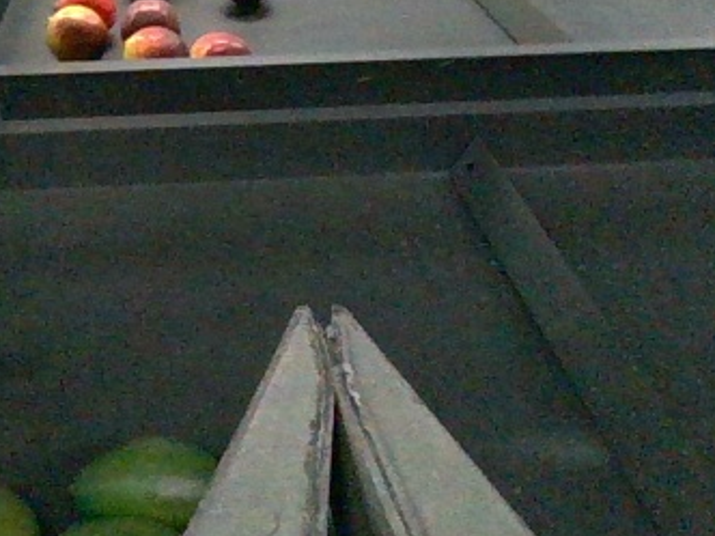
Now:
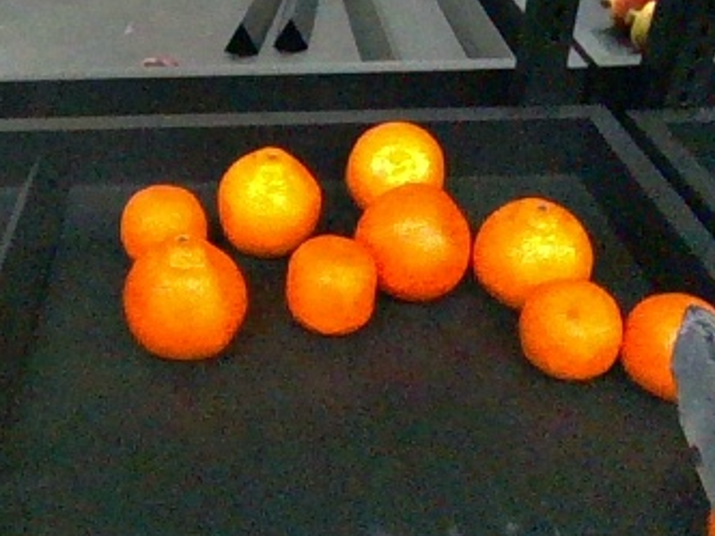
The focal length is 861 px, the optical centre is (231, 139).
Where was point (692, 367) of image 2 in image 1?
on the gripper
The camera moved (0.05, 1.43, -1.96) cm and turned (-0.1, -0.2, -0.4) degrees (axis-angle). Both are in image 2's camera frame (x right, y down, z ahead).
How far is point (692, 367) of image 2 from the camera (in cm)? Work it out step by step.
Same point in image 1: it moves with the camera, so can't triangulate
Depth by eye ≈ 9.6 cm
